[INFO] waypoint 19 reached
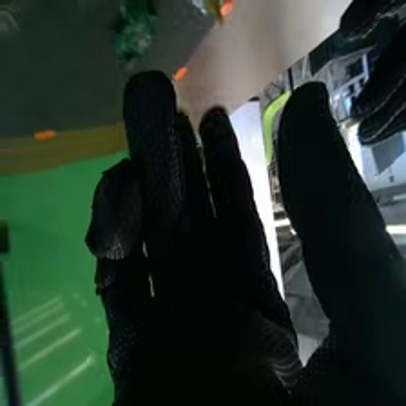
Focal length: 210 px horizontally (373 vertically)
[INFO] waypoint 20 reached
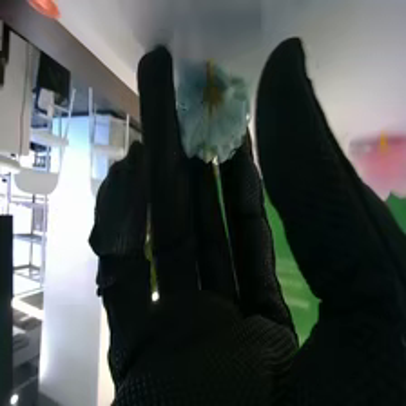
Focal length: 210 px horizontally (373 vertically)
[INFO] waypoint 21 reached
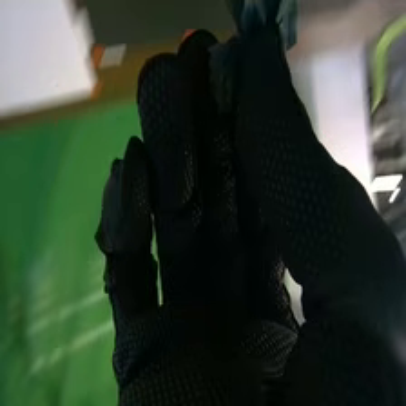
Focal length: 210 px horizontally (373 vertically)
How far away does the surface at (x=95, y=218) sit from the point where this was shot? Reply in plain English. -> It's roughly 422 millimetres from the lens.
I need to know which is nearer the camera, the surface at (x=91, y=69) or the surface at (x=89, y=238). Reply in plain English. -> The surface at (x=91, y=69) sits closer.
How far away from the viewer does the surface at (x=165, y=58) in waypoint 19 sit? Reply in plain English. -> I'd say 246 millimetres.
